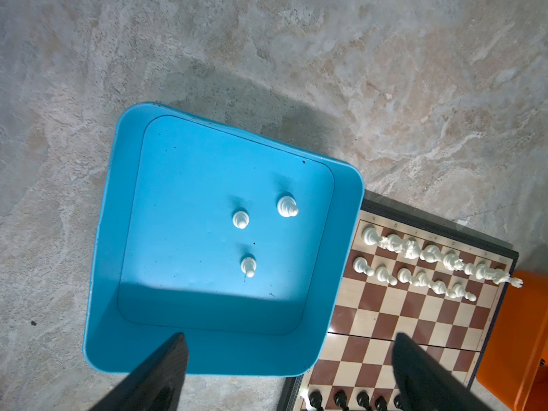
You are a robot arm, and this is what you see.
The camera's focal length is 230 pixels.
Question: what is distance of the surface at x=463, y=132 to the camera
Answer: 10.6 in

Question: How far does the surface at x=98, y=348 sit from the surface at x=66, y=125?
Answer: 6.4 in

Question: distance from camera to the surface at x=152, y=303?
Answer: 8.8 in

